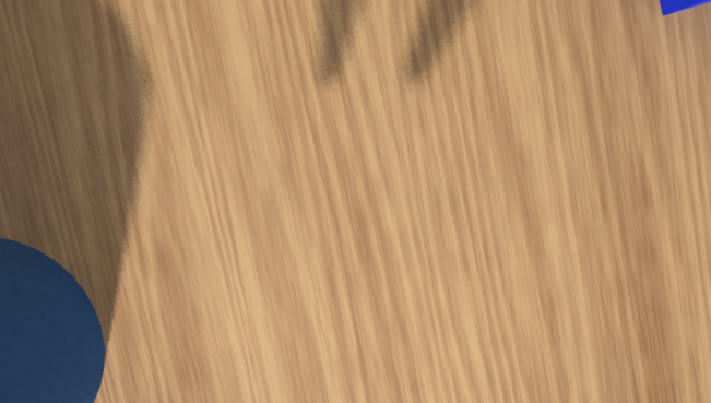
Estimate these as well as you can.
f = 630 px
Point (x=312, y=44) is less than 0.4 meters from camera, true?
yes
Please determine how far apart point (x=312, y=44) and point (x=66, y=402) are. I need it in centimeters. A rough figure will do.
They're about 11 centimeters apart.
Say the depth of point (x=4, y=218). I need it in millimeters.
The camera is 176 millimeters from point (x=4, y=218).
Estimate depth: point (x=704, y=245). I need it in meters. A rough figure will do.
Maybe 0.19 meters.
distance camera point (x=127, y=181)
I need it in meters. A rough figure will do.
0.18 meters or so.
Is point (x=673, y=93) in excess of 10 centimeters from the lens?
yes
